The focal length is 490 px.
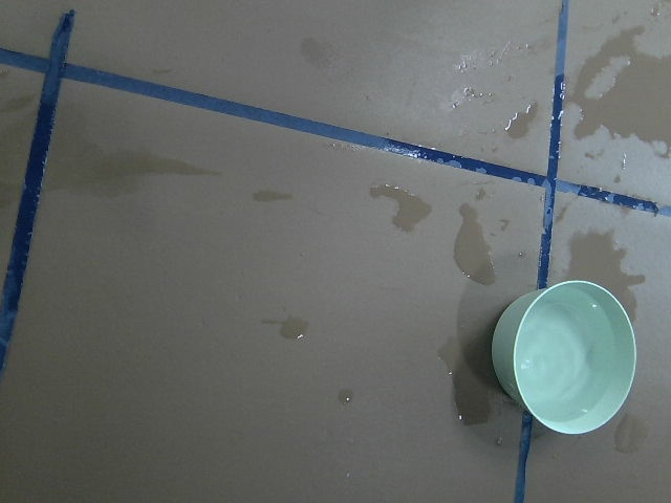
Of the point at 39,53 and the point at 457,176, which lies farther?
the point at 457,176

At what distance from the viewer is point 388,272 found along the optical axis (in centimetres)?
38.3

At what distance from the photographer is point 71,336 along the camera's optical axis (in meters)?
0.314

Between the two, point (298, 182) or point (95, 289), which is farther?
point (298, 182)

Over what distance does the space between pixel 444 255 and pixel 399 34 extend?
0.182 m

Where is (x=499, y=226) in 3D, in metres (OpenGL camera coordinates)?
(0.139, 0.023, -0.415)

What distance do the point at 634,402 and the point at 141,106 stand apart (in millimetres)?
491

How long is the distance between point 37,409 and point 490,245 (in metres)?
0.352

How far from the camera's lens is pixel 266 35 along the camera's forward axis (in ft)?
1.181

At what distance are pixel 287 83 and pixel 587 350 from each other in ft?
1.094

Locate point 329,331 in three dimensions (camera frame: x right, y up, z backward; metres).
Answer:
(-0.005, -0.058, -0.366)

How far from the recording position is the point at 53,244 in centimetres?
31.2

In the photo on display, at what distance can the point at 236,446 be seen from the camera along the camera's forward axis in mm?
342

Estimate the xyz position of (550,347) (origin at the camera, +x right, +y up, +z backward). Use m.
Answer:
(0.182, -0.079, -0.413)

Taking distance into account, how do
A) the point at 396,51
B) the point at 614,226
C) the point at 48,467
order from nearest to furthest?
1. the point at 48,467
2. the point at 396,51
3. the point at 614,226

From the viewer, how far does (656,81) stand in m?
0.478

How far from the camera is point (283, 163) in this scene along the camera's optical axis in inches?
14.18

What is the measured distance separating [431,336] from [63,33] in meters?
0.340

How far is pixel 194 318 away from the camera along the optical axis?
33.7 centimetres

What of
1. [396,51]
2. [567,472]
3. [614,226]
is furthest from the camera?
[614,226]

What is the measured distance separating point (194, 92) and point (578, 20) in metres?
0.357

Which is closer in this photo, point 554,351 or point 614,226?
point 554,351

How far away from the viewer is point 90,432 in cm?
31.5
